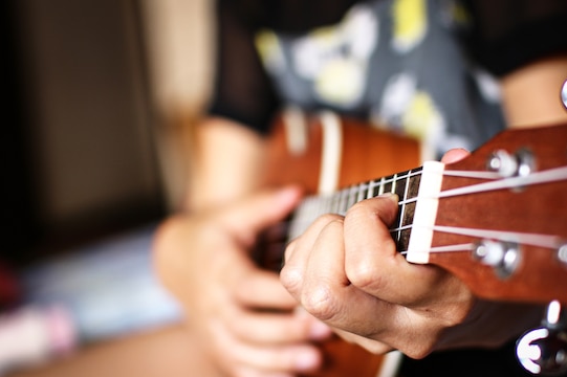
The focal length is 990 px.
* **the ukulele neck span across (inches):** 1.3
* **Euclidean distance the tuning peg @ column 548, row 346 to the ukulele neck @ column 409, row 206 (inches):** 3.3
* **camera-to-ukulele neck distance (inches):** 17.4
